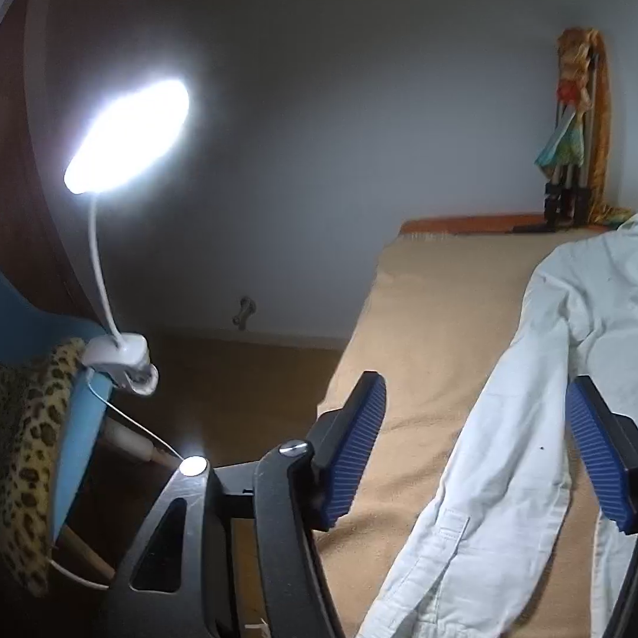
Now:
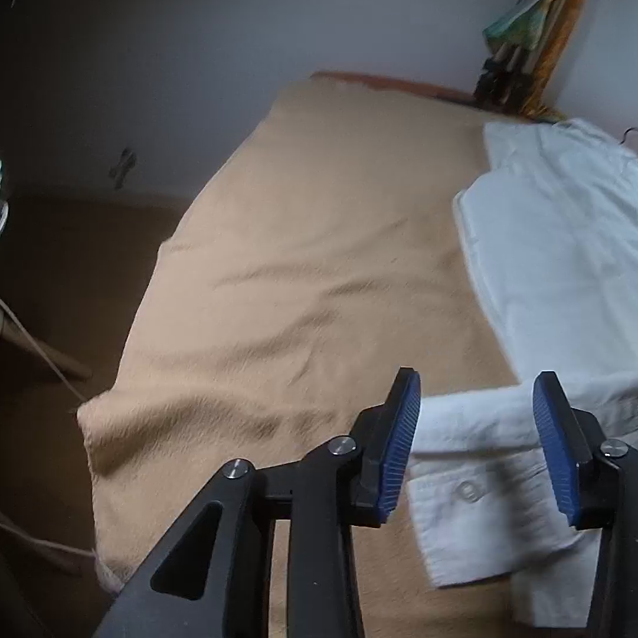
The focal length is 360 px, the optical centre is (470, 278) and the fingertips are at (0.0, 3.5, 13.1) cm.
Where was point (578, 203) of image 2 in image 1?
out of view
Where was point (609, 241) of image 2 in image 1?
out of view
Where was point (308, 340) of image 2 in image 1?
[446, 467]
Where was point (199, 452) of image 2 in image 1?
[373, 546]
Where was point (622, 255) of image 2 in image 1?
out of view
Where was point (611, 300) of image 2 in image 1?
out of view
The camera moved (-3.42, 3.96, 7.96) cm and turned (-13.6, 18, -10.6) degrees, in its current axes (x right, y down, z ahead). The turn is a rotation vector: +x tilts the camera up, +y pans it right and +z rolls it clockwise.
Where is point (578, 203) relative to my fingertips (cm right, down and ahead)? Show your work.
In image 1: out of view, so can't triangulate
Depth by eye ≈ 34.4 cm
Right of the camera ≈ 10.8 cm
Down from the camera ≈ -7.5 cm
Offset = (right, down, depth) - fingertips = (10.8, -7.5, 34.4) - (0.0, 3.5, 13.1) = (10.8, -11.0, 21.3) cm
Would closing now pinch that exact spot? no
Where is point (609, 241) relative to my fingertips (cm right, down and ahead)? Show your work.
In image 1: out of view, so can't triangulate
Depth by eye ≈ 31.8 cm
Right of the camera ≈ 13.1 cm
Down from the camera ≈ -3.5 cm
Offset = (right, down, depth) - fingertips = (13.1, -3.5, 31.8) - (0.0, 3.5, 13.1) = (13.1, -7.0, 18.7) cm
Would closing now pinch that exact spot? no
